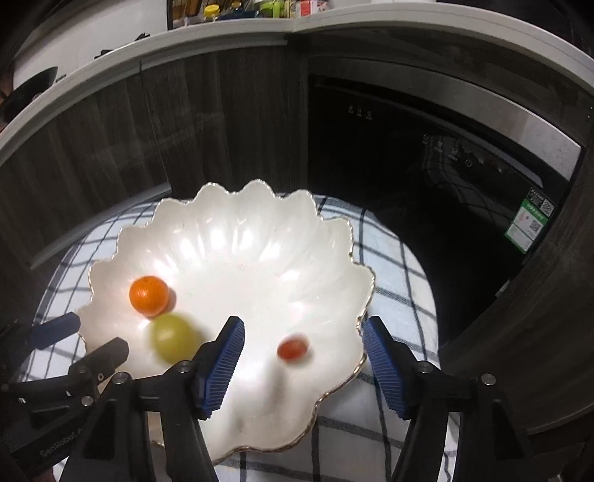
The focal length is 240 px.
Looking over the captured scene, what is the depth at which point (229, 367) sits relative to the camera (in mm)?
88

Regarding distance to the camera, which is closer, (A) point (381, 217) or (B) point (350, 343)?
(B) point (350, 343)

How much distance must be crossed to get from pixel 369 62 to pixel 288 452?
1.814ft

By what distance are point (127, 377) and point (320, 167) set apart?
0.649m

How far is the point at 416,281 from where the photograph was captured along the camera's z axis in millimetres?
246

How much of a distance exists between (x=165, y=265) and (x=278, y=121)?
1.659 feet

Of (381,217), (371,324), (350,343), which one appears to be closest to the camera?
(371,324)

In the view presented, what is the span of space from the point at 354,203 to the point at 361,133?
0.603ft

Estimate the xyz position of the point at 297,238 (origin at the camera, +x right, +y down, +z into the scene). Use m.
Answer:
(0.000, -0.003, 0.249)

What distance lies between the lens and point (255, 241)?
27.3cm

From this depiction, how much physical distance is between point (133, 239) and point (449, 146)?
0.448 metres

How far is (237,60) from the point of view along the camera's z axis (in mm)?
432

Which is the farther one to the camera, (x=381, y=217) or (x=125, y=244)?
(x=381, y=217)

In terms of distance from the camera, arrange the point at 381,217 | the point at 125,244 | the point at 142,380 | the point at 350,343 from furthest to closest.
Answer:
the point at 381,217
the point at 125,244
the point at 350,343
the point at 142,380

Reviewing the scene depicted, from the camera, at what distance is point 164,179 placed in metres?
0.538

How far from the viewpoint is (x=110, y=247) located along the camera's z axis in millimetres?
302

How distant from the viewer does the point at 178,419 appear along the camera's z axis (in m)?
0.047

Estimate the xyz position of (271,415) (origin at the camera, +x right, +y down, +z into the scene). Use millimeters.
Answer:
(-20, 125, 135)

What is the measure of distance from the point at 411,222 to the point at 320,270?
286 millimetres

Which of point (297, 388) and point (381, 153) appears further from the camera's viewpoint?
point (381, 153)

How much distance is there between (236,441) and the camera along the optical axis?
0.341 feet

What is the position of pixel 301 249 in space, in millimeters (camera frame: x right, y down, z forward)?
(4, 8, 245)

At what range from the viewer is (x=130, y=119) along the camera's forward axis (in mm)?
392
